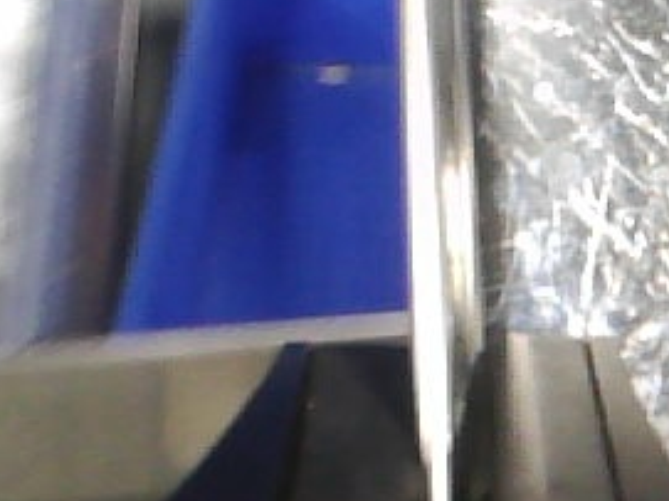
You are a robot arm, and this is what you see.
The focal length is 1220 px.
farther from camera: the point at (198, 433) than the point at (415, 23)? Yes.
Which one is closer to the lens, the point at (255, 119) or the point at (398, 445), in this image? The point at (398, 445).
Which lies at the greater depth: the point at (472, 381) or the point at (178, 465)? The point at (178, 465).
how far is it the point at (415, 23) to the point at (198, 433)
[millimetres] Approximately 151 millimeters.
Distance between the point at (472, 381) and the point at (255, 119) please
[millimetres] Approximately 924 millimeters.
